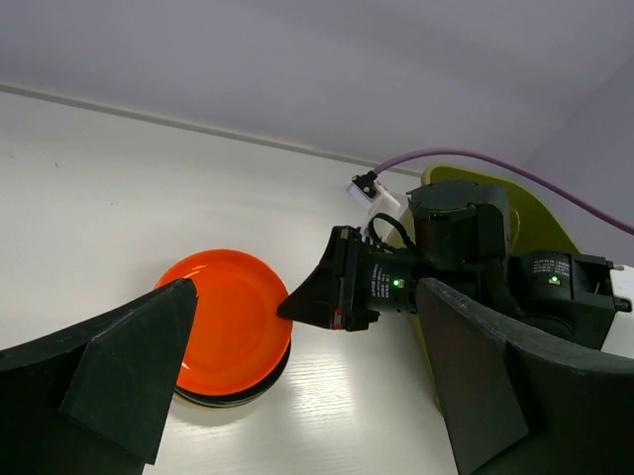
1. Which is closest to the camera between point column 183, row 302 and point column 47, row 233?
point column 183, row 302
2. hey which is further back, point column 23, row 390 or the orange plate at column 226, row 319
orange plate at column 226, row 319
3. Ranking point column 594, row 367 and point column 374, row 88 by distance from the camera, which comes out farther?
point column 374, row 88
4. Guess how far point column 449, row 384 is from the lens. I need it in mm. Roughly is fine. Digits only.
114
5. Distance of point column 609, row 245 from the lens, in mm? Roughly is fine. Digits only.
777
